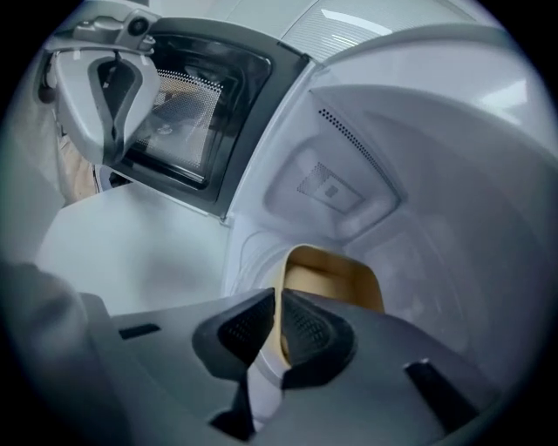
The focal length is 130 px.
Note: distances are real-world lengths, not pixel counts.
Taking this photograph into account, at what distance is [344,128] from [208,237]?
22.9 cm

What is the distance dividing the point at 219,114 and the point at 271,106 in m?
0.059

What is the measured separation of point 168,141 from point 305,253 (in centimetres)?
23.5

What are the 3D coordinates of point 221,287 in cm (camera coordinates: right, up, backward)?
(-8.0, -8.9, -16.1)

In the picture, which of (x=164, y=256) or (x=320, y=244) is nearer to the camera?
(x=164, y=256)

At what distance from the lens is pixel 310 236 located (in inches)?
9.88

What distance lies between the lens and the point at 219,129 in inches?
4.82

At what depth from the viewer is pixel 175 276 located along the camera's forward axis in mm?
135

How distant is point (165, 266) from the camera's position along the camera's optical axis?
5.26 inches

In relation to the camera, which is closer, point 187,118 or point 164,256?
point 187,118

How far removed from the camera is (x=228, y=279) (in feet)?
0.443

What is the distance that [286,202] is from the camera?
0.661 ft

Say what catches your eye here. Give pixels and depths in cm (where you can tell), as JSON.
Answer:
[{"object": "microwave", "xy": [419, 173]}, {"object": "food container", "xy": [336, 280], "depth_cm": 16.1}]

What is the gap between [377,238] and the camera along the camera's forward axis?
24.1cm

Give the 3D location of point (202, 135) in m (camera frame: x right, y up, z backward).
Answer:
(-0.096, 0.108, -0.131)

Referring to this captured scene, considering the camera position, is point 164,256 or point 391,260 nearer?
point 164,256
